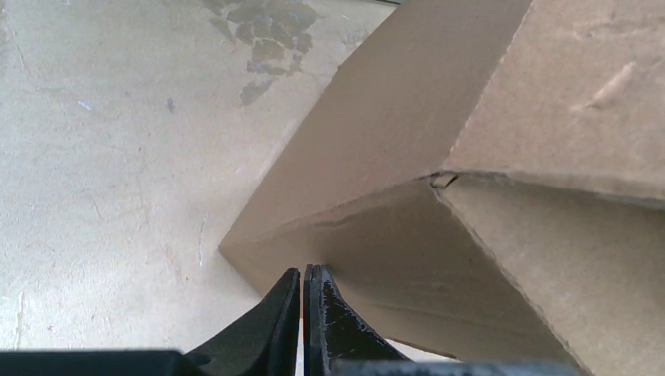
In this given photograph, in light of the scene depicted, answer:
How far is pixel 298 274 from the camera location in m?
0.131

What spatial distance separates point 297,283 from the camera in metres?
0.123

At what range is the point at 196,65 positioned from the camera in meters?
0.317

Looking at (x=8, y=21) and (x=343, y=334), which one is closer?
(x=343, y=334)

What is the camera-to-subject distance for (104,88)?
283mm

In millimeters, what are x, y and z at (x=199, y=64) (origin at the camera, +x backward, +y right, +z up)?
(-319, -99, 91)

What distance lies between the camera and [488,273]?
91 millimetres

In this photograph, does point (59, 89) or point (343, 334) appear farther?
point (59, 89)

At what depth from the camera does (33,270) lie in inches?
9.66

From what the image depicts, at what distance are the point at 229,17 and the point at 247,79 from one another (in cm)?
5.1

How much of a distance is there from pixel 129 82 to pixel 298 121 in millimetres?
127

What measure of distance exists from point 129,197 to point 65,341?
9.3 cm

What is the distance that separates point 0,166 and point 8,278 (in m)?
0.066

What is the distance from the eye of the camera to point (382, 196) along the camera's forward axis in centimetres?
10.1

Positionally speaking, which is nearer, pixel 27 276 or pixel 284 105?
pixel 27 276

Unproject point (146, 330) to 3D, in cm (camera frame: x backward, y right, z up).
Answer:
(-26.9, -11.9, -9.1)

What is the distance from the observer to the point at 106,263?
0.265 meters

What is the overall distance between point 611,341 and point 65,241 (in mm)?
277

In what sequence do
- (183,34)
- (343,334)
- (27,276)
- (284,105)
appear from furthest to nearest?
(284,105), (183,34), (27,276), (343,334)

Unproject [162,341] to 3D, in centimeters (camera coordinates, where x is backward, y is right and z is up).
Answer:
(-27.2, -11.0, -9.9)

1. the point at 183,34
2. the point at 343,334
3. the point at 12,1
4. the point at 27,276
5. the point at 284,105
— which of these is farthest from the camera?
the point at 284,105

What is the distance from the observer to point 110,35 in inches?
11.46
